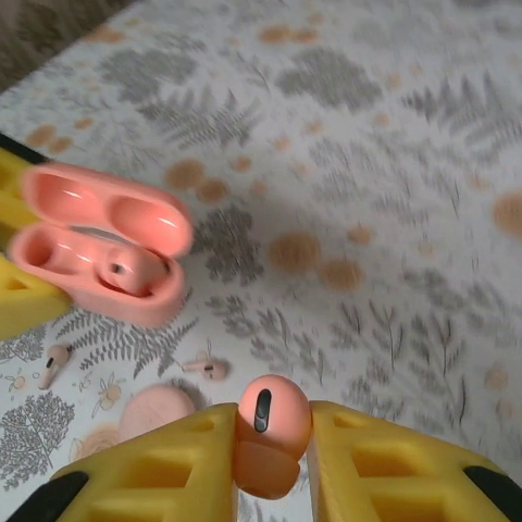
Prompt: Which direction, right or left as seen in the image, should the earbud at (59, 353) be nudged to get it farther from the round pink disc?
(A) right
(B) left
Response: B

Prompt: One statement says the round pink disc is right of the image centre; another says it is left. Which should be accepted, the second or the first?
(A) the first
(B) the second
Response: B

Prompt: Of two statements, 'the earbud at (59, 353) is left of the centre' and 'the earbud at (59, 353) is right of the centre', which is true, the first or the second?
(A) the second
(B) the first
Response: B

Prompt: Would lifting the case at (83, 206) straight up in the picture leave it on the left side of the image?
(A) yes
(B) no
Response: A

